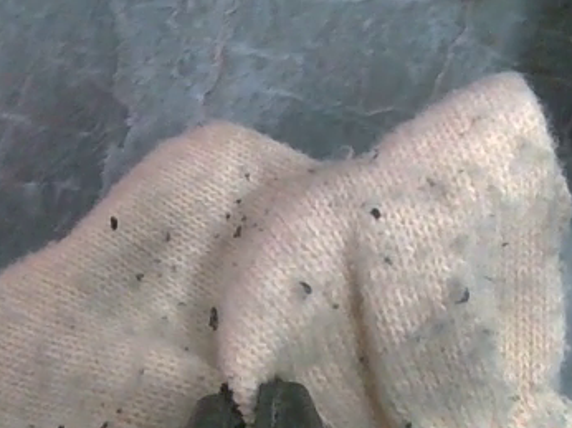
Pixel [349, 85] — depth? A rough figure will do. Say it as you would aloud.
One hundred fifty-two millimetres
Pixel [184, 103] from pixel [400, 86], distance? A rough figure will do. Say it as you would aloud.
Fifty-one millimetres
checking depth order, pixel [167, 22] or pixel [419, 276] nearer the camera?
Pixel [419, 276]
How far do you reckon pixel [419, 276] is from pixel [349, 85]? A rough figure will do. Say it as you would aloud.
Sixty-three millimetres
Roughly how far is pixel [167, 22] from pixel [131, 4] in the actual scene? A rough figure will do. Say it as you would aloud.
Eleven millimetres
Is pixel [400, 86] less than 200 millimetres out from the lens? Yes or no?
Yes
Work out how far pixel [496, 52] is from the camera's viewpoint. A rough figure will do. Say it as you would aloud.
One hundred fifty-four millimetres
